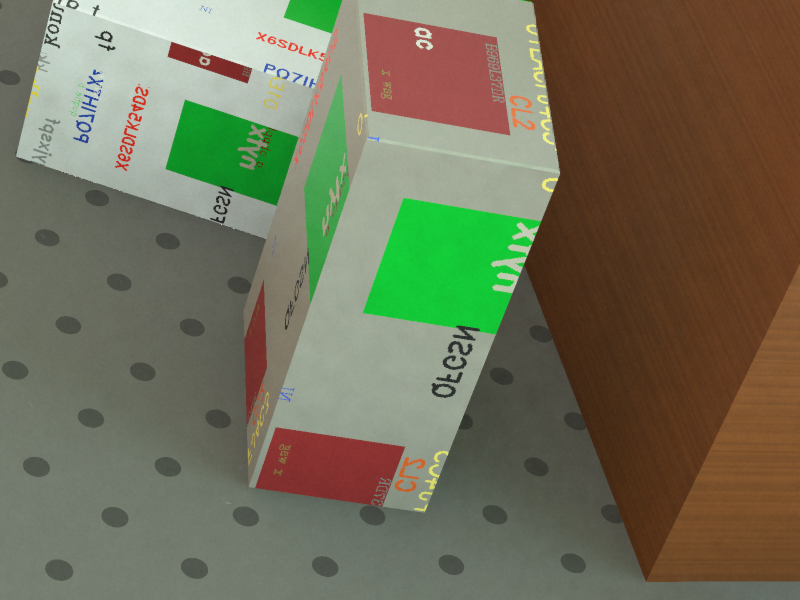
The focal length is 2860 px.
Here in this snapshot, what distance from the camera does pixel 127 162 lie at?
3.683 feet

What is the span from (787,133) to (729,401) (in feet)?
0.322

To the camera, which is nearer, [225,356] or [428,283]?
[428,283]

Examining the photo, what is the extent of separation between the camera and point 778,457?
40.08 inches

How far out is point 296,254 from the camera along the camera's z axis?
1011 millimetres

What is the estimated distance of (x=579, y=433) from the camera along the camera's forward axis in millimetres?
1101

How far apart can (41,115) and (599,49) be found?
0.219 metres

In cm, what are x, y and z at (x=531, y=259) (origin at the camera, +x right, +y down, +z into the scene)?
(5.3, -1.6, 116.1)

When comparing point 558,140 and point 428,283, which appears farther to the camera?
point 558,140

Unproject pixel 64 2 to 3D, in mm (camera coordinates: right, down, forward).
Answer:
(-127, -112, 1081)

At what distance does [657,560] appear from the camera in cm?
104.3

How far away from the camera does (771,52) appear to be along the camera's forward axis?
0.972 m

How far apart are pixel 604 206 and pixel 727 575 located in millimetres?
149

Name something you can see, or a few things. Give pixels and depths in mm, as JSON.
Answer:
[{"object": "box", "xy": [395, 246], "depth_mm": 957}]

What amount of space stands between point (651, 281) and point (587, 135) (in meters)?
0.084

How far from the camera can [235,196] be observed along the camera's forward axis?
112.4 cm

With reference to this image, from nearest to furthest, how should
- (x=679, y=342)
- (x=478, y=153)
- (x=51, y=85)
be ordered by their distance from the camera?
1. (x=478, y=153)
2. (x=679, y=342)
3. (x=51, y=85)

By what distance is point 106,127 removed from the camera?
111.4cm
